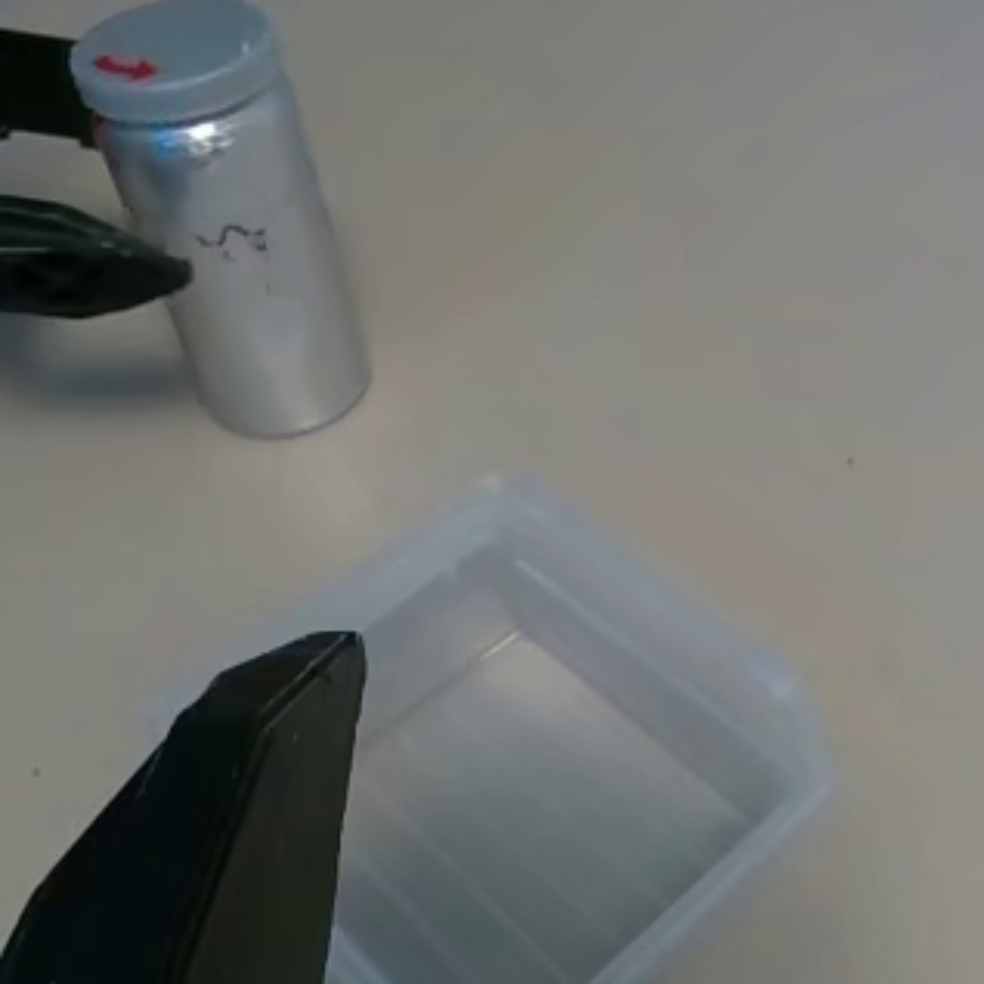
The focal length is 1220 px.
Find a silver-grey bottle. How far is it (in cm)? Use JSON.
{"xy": [184, 85], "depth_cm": 29.4}
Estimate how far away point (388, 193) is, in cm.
48.7
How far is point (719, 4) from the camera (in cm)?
58.3
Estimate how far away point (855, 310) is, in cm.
40.8
